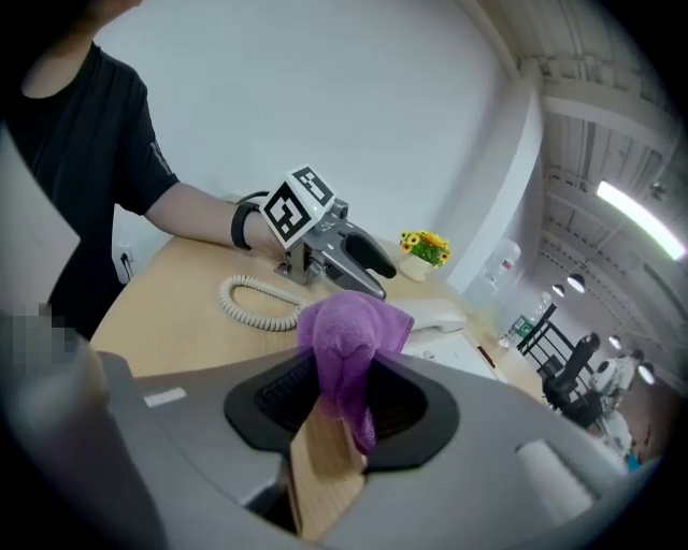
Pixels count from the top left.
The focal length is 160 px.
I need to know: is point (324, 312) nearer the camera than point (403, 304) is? yep
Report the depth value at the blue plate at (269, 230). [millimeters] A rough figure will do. I don't see any blue plate in this image.
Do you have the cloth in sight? yep
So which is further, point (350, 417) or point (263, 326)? point (263, 326)
